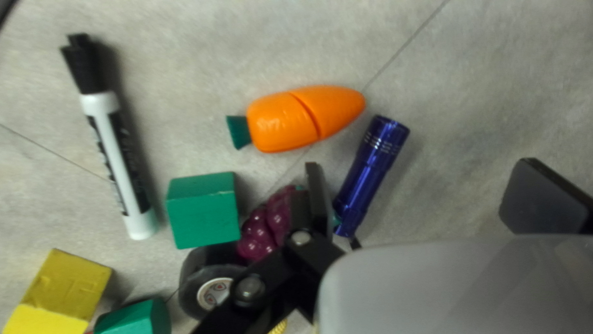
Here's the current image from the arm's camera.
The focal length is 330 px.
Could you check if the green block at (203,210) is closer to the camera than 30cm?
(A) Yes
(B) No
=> (A)
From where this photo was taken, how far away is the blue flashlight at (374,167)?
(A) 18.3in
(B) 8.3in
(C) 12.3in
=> (B)
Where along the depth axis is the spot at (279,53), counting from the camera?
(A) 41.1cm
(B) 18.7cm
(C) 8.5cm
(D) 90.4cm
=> (B)
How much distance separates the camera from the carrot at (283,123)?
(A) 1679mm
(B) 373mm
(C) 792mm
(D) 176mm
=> (D)
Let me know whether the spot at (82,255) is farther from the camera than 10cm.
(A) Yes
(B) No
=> (A)
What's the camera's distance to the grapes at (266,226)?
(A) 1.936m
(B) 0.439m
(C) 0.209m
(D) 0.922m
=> (C)
